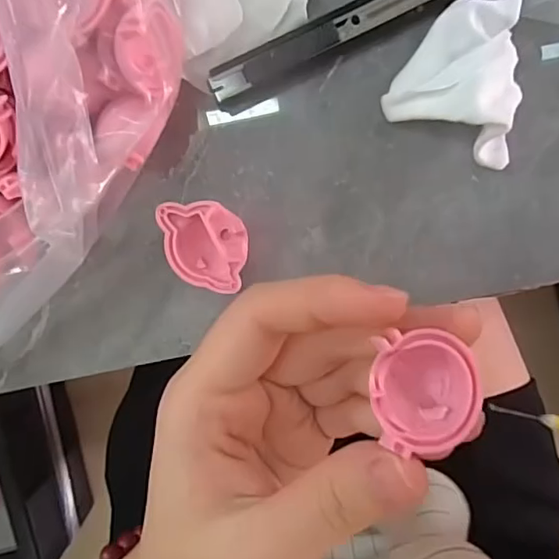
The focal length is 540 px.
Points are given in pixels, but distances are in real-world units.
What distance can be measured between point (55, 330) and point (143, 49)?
112 mm

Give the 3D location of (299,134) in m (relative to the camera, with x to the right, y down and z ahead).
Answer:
(0.008, -0.056, 0.198)

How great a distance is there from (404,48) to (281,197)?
7.1 centimetres

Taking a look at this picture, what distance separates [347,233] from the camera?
20.3 centimetres

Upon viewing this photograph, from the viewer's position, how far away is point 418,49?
189 millimetres

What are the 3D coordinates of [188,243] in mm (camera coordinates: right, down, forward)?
(-33, -15, 196)

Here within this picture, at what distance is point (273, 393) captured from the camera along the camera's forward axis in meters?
0.173

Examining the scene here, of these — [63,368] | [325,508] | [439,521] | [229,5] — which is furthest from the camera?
[439,521]

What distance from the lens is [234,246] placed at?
0.191 meters

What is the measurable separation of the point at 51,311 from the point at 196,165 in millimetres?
78

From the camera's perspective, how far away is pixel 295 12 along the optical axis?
0.184 meters

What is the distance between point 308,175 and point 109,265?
83 mm

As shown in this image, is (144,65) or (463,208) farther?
(463,208)

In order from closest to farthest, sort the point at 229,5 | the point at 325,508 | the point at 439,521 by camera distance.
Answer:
the point at 325,508
the point at 229,5
the point at 439,521

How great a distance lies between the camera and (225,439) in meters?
0.162

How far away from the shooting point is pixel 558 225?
0.662ft

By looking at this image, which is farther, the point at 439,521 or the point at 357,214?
the point at 439,521

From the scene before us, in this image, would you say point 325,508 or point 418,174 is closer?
point 325,508

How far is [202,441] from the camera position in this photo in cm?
15.8

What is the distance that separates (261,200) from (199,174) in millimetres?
26

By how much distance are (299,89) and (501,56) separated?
2.83 inches

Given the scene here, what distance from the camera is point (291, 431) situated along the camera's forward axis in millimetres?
183

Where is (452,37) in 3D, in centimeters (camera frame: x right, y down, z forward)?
(6.2, -8.7, 18.3)
